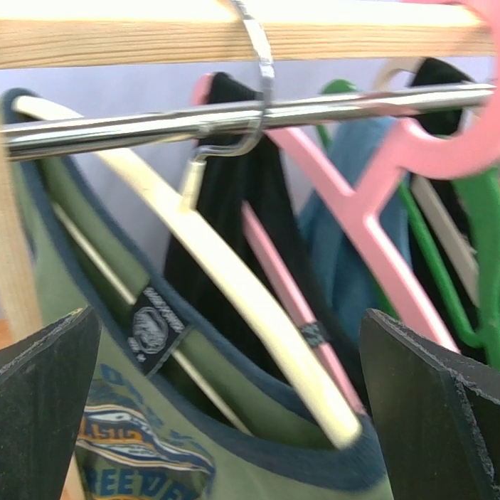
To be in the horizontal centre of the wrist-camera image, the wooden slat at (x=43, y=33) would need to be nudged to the right.
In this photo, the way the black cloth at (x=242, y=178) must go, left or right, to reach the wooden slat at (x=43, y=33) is left.
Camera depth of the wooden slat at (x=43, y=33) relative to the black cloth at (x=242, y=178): closer.
